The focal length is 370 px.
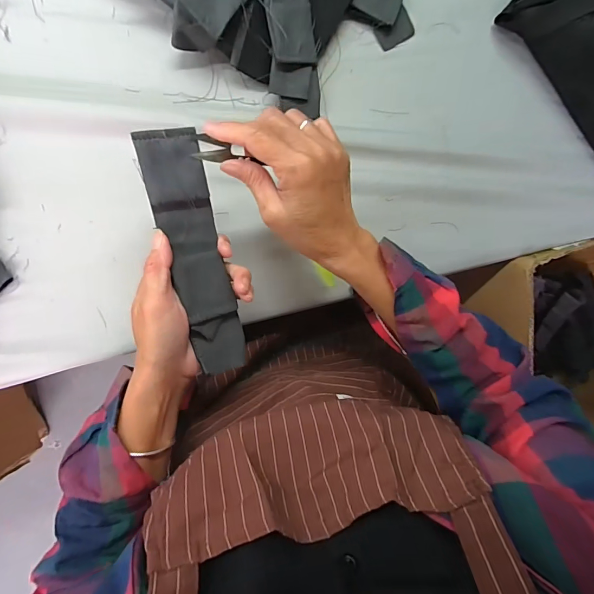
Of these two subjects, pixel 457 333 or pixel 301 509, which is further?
pixel 457 333

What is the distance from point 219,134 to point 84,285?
0.221 metres

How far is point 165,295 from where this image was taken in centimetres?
27.9

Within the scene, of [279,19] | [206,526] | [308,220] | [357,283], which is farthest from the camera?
[279,19]

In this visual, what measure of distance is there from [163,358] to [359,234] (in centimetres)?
18.4

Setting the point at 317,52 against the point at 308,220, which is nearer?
the point at 308,220

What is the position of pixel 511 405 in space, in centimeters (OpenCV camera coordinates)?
(17.5, 8.9, 30.2)

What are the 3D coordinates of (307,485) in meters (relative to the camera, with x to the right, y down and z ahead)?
(0.007, 0.130, 0.255)

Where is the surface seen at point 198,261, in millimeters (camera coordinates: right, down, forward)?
(-80, -29, 301)

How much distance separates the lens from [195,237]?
30.2 cm

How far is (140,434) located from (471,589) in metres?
0.244

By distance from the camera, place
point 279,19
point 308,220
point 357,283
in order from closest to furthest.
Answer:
point 308,220
point 357,283
point 279,19

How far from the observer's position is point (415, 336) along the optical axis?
31.8 cm

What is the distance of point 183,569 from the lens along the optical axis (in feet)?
0.656

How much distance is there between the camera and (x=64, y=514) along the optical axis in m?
0.302

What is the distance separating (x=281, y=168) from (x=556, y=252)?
0.368 metres

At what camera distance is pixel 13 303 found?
366mm

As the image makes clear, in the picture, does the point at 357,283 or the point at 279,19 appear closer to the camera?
the point at 357,283

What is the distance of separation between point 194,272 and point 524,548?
11.00 inches

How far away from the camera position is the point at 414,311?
1.012 ft

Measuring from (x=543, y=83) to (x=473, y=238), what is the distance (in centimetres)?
20.1

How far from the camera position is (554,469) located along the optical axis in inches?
10.05

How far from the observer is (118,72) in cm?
37.6
